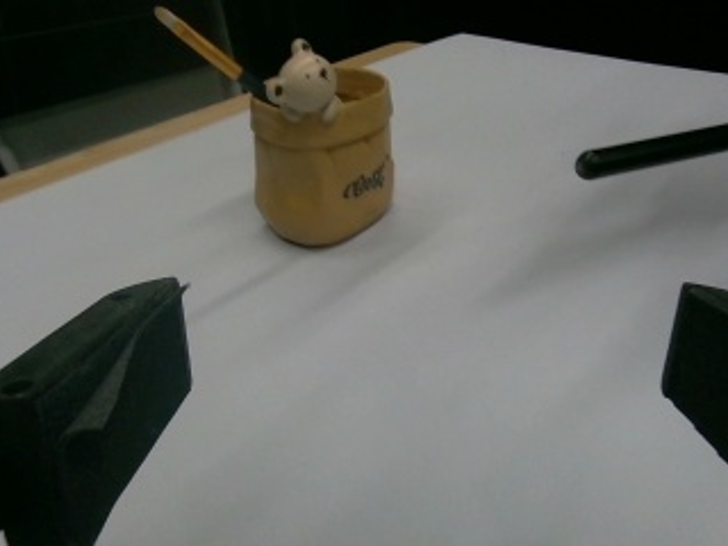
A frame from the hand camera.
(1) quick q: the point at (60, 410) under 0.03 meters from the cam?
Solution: no
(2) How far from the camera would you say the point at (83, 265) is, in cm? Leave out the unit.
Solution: 28.6
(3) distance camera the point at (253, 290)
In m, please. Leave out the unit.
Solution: 0.258
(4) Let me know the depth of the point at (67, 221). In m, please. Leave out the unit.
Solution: 0.326
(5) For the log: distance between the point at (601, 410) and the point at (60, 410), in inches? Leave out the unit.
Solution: 7.3
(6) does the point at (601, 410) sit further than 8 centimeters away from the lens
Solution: yes
